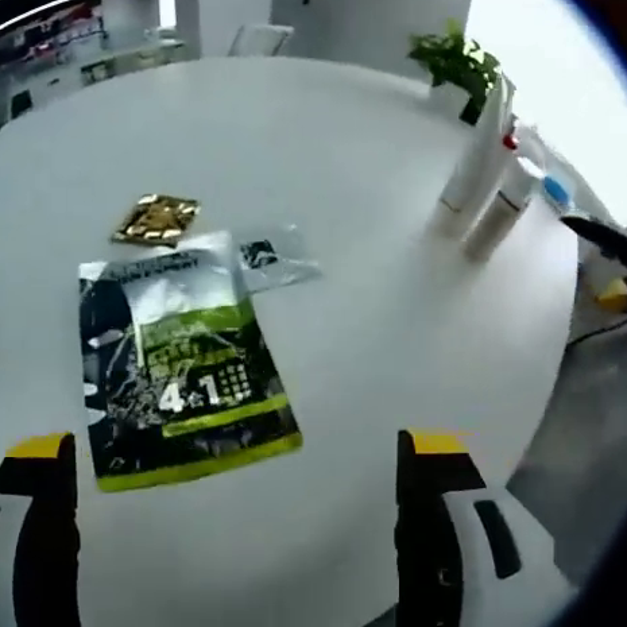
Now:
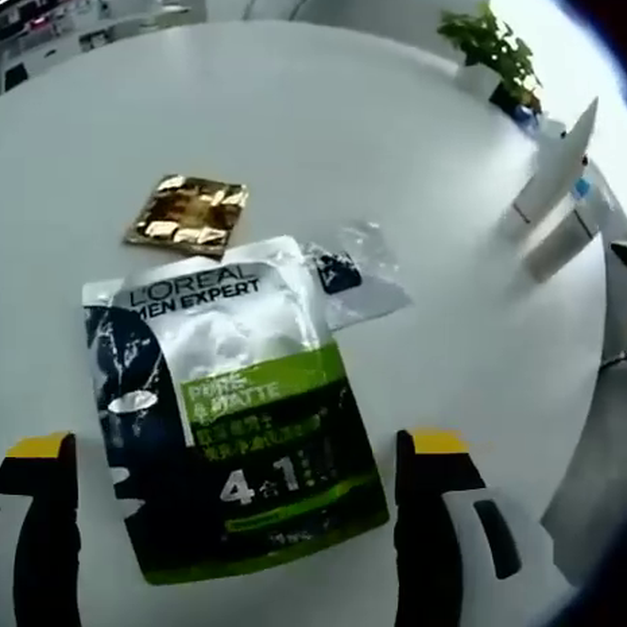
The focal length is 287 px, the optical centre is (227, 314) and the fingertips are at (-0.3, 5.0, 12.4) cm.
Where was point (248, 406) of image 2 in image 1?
[184, 339]
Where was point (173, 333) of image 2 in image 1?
[137, 294]
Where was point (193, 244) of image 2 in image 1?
[157, 239]
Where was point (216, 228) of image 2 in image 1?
[175, 229]
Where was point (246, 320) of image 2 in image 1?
[187, 284]
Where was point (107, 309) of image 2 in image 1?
[94, 281]
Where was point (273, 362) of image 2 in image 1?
[204, 310]
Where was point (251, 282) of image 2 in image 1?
[193, 261]
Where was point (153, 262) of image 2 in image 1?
[128, 251]
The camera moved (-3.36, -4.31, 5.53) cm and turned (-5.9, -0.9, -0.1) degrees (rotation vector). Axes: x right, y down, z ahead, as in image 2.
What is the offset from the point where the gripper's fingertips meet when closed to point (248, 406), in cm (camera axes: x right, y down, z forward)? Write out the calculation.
In image 1: (184, 339)
Lens distortion: small
Corrected for the turn = (184, 339) rotated by (5.9, 0.9, 0.1) degrees = (189, 309)
Shift in y = 309 − 406 = -97 px
Pixels from centre = 309 − 314 = -5 px
Depth = (focal length × move down − pixels from centre × move ahead) / shift = (287 × (-4.31) − (-5) × 5.53) / (-97) = (-1236.97 − (-27.65)) / (-97) = -1209.32 / (-97) = 12.5 cm
Right of the camera ≈ 1.0 cm
Down from the camera ≈ 4.2 cm
Offset = (right, down, depth) − fingertips = (1.0, 4.2, 12.5) − (-0.3, 5.0, 12.4) = (1.3, -0.8, 0.1) cm
Is that point where the fingertips would close? yes
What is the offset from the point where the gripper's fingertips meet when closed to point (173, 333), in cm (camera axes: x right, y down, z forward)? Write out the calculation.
In image 1: (137, 294)
Lens distortion: small
Corrected for the turn = (137, 294) rotated by (5.9, 0.9, 0.1) degrees = (141, 264)
Shift in y = 264 − 333 = -69 px
Pixels from centre = 264 − 314 = -50 px
Depth = (focal length × move down − pixels from centre × move ahead) / shift = (287 × (-4.31) − (-50) × 5.53) / (-69) = (-1236.97 − (-276.5)) / (-69) = -960.47 / (-69) = 13.9 cm
Right of the camera = (x − centre x) × depth / focal length = (173 − 227) × 13.9 / 287 = -2.6 cm
Down from the camera = (y − centre y) × depth / focal length = (333 − 314) × 13.9 / 287 = 0.9 cm
Offset = (right, down, depth) − fingertips = (-2.6, 0.9, 13.9) − (-0.3, 5.0, 12.4) = (-2.3, -4.1, 1.5) cm
Is that point where the fingertips would close? no
